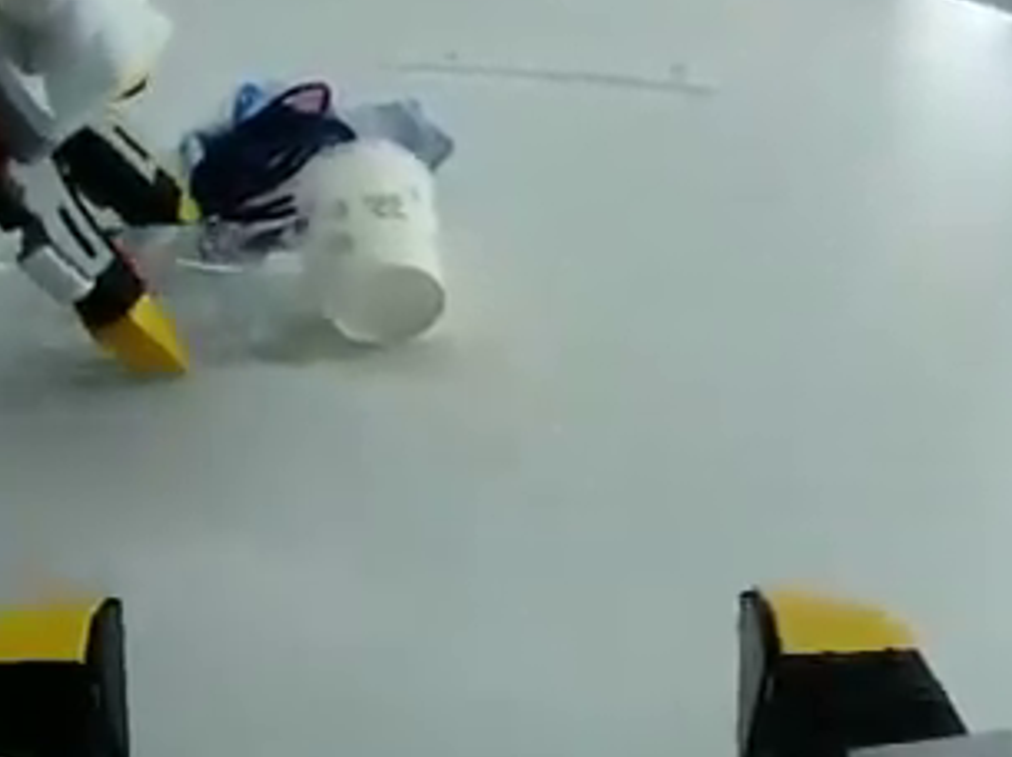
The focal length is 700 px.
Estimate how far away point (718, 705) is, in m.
0.19
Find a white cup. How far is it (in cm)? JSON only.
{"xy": [366, 194], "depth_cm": 32.4}
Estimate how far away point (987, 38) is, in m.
0.69
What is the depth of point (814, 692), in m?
0.07
